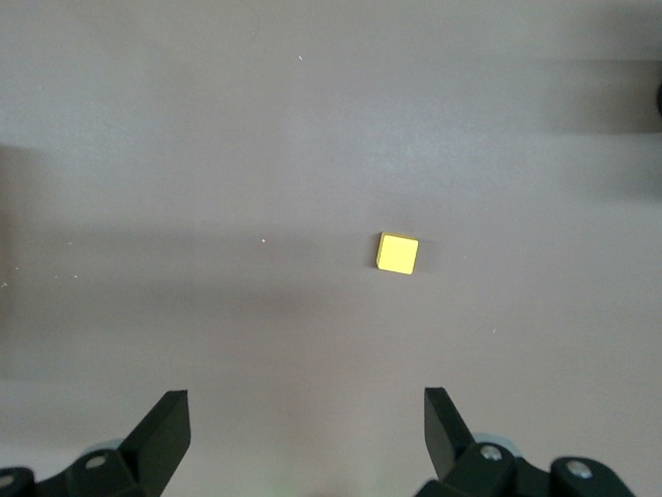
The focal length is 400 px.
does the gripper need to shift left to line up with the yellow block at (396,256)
nope

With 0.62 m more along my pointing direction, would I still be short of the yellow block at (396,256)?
nope

